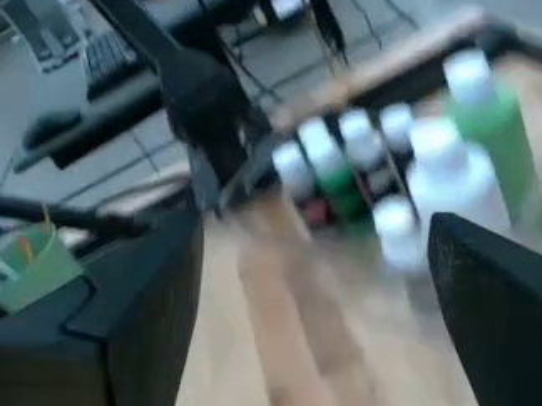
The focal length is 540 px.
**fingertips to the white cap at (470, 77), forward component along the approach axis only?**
That'd be 242 mm.

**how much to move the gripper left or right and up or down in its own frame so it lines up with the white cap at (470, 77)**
The gripper should go 118 mm right and 29 mm down.

